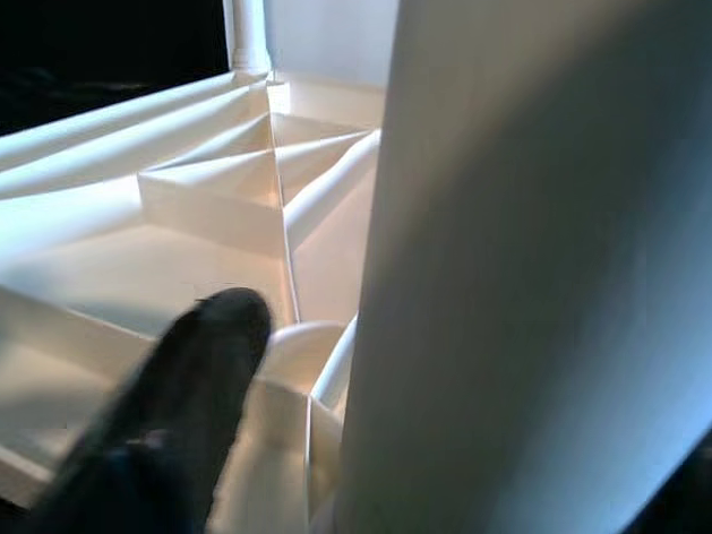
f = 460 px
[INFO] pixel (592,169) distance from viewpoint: 5.5 centimetres.
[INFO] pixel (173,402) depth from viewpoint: 6.4 centimetres.
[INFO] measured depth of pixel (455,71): 6.2 centimetres.
